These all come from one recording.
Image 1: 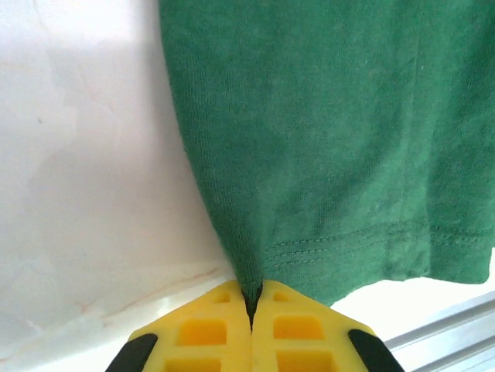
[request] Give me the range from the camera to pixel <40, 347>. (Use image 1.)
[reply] 9.1 centimetres
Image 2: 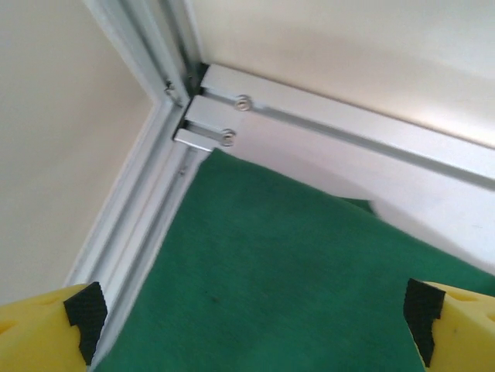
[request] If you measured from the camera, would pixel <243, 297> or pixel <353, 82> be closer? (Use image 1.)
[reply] Pixel <243, 297>
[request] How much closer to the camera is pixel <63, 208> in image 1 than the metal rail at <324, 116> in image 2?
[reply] 12.5 centimetres
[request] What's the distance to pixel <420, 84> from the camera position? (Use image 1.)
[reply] 11.0 centimetres
